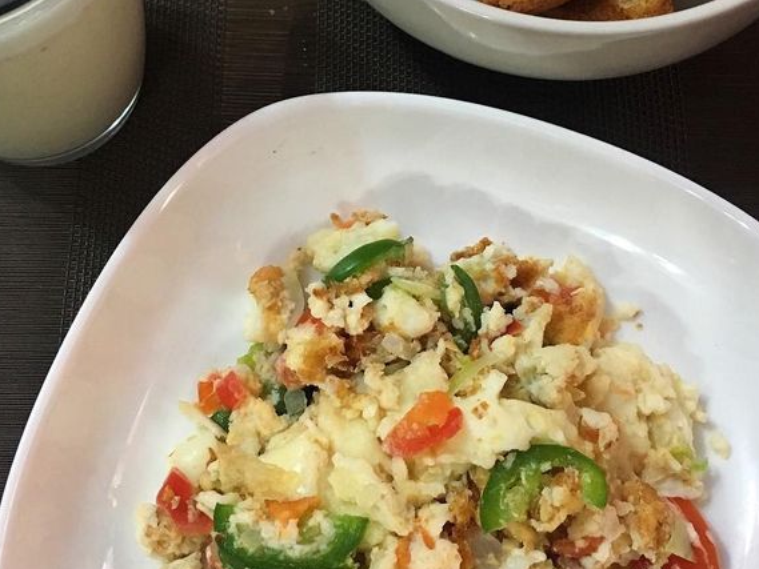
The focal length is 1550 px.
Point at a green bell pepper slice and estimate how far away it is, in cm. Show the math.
Pixel: (283, 559)
Endpoints: (216, 547), (354, 551)
Size in pixels = sqrt((354 - 216)**2 + (551 - 547)**2) = 138 px
Physical size ~ 3.3 cm
Depth = focal length * physical size / size in pixels = 1550 * 3.3 / 138 = 37.1 cm
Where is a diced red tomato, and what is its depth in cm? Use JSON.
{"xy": [702, 553], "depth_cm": 39.7}
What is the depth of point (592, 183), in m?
0.437
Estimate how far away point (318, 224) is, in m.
0.442
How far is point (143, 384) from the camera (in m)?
0.425
